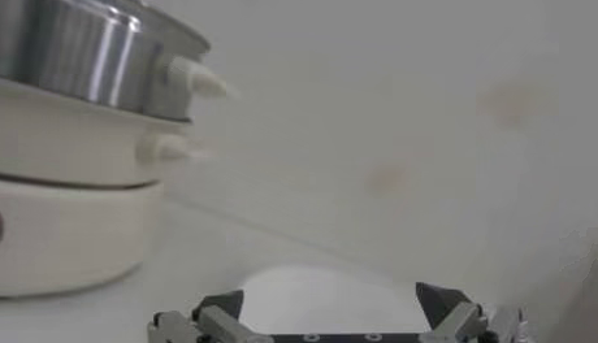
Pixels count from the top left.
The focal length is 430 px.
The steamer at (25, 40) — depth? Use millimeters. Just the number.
258
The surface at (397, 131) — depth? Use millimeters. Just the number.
683
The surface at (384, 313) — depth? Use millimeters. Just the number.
483
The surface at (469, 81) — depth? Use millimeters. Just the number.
677
